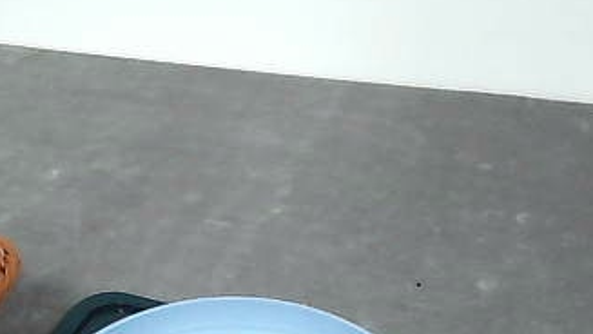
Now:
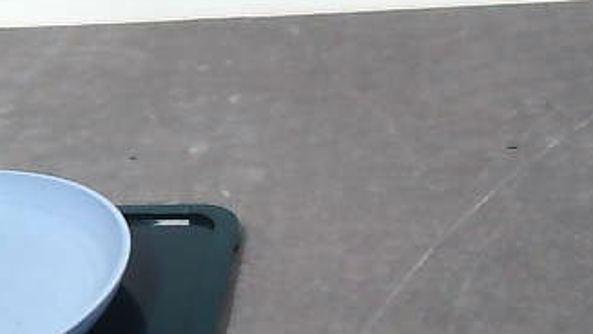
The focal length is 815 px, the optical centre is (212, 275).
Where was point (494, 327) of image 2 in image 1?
out of view
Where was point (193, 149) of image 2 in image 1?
[481, 284]
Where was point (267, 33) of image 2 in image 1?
[553, 125]
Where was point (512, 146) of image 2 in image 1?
out of view
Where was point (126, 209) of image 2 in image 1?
out of view
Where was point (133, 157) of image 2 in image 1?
[419, 283]
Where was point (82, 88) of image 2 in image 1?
[360, 173]
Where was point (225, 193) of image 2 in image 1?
out of view
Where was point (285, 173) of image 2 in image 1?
out of view
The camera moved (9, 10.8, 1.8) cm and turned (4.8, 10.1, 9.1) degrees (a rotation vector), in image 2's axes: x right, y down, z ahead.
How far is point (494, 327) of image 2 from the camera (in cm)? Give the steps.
Match in image 1: out of view, so can't triangulate
Depth ≈ 33.8 cm
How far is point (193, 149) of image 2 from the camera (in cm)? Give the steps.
Match in image 1: (481, 284)
Lens distortion: small
Corrected for the turn = (481, 284) rotated by (-4.8, -10.1, -9.1) degrees = (333, 321)
Parallax in y = 321 - 149 = 172 px
Pixels from centre = 321 - 275 = 46 px
Depth = (focal length · move down - pixels from centre · move ahead) / parallax = (815 · 10.8 - 46 · 1.8) / 172 = (8802 - 82.8) / 172 = 8719.2 / 172 = 50.7 cm
